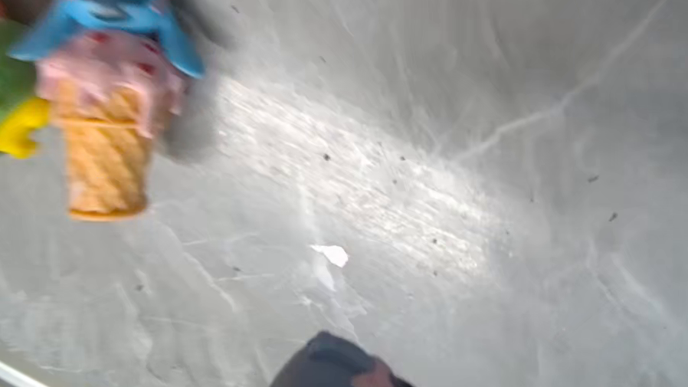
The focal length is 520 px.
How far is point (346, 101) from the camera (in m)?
0.167
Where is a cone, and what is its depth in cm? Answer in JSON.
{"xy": [106, 149], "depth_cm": 15.1}
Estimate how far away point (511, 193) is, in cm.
16.5
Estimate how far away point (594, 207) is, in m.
0.160
